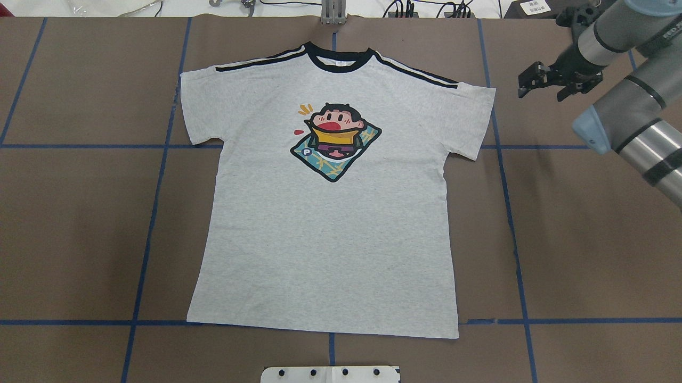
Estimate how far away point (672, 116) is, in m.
0.938
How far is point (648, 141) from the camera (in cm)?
55.6
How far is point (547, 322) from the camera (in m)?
0.763
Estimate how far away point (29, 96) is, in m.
0.936
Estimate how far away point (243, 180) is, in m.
0.864
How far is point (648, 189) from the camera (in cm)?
86.7
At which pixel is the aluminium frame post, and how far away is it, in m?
(333, 11), 0.992 m
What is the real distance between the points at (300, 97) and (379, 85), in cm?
20.6
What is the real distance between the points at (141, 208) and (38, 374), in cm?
36.0
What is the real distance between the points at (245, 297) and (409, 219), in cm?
38.9
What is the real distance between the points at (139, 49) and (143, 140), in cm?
27.7
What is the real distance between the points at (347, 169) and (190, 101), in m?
0.434
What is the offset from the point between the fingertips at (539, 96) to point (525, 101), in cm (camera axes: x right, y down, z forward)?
2.6, -1.6, 11.9
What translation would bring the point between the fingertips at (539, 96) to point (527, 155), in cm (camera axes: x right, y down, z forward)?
0.6, 12.6, 6.7
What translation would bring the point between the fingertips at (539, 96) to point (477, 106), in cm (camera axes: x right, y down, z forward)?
-9.7, -0.2, 11.5
